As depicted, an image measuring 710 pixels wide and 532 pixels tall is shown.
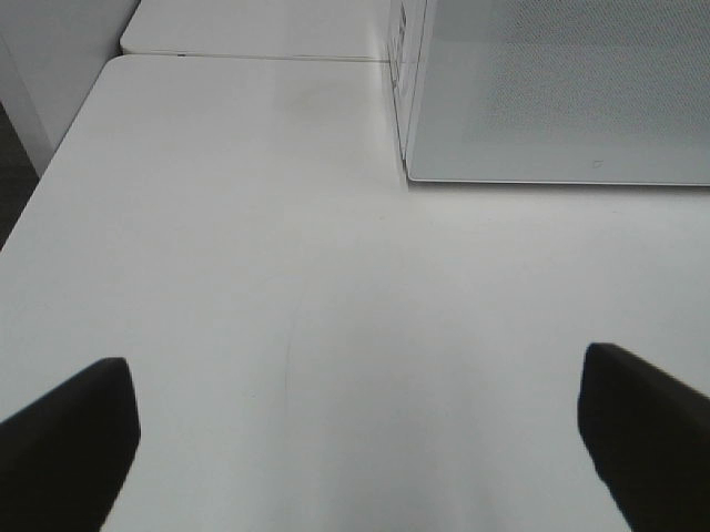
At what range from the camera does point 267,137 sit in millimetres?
590

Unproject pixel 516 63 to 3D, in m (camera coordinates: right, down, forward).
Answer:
(0.134, -0.146, 0.451)

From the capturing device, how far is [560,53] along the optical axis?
445 mm

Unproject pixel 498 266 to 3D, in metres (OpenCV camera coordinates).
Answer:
(0.127, 0.022, 0.479)

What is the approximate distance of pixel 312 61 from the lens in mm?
703

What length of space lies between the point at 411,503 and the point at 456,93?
0.321 meters

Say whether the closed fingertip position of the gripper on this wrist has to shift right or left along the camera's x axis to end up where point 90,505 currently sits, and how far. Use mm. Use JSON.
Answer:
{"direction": "left", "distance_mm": 48}

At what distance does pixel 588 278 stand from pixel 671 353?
0.276 ft

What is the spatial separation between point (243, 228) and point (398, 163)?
0.589 feet

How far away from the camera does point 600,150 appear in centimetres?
51.6

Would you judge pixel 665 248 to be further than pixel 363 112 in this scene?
No

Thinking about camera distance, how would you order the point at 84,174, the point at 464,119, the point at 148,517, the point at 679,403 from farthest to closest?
1. the point at 84,174
2. the point at 464,119
3. the point at 148,517
4. the point at 679,403

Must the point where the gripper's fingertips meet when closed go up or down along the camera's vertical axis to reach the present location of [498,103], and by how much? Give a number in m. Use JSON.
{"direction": "up", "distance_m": 0.152}

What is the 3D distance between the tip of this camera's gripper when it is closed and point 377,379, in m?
0.285

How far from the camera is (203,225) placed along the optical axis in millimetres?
495

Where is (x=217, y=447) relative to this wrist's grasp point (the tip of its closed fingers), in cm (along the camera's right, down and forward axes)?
(-8.8, 10.2, 23.7)

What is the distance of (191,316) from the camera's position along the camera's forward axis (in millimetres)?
427

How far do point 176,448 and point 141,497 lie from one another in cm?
3.3

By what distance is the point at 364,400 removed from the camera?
0.385 meters

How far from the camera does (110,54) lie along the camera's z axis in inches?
27.12

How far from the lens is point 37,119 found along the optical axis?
0.538 metres

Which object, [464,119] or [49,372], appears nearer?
[49,372]

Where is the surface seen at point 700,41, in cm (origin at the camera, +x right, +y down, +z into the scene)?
(27.5, -15.9, 43.7)

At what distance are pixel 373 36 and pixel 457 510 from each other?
2.014 feet

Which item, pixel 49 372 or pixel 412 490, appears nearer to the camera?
pixel 412 490

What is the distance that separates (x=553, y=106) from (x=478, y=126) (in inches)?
2.53

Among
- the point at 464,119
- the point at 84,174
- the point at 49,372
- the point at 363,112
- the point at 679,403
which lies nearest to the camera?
the point at 679,403
